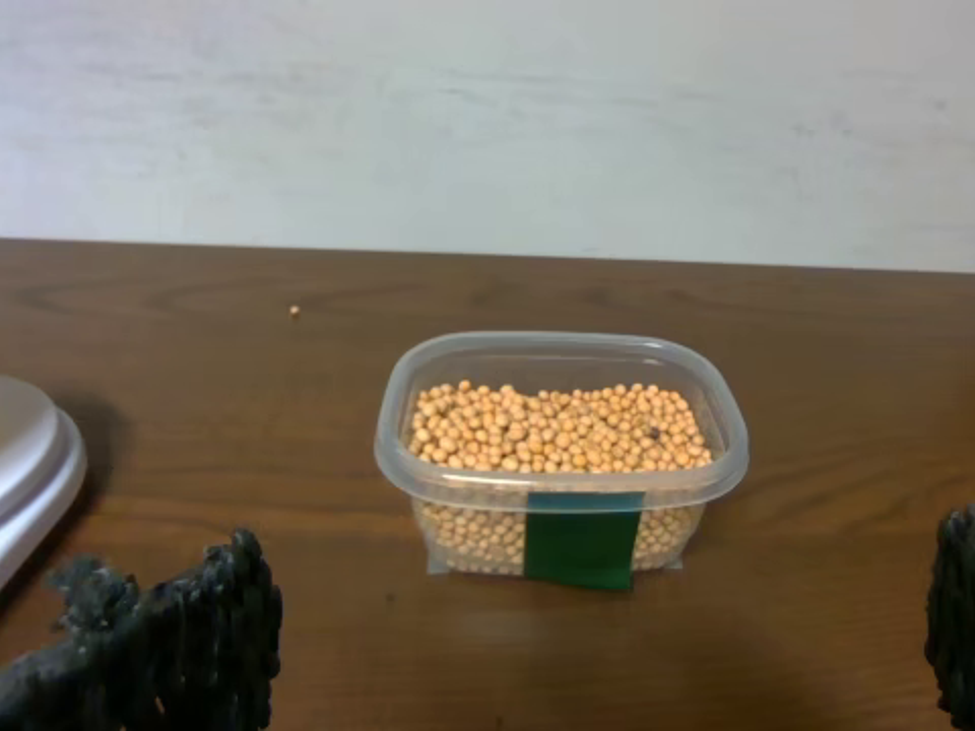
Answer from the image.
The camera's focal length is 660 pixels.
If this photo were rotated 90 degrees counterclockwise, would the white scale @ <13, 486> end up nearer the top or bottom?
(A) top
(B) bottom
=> (B)
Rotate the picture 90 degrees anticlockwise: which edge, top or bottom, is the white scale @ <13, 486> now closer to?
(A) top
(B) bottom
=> (B)
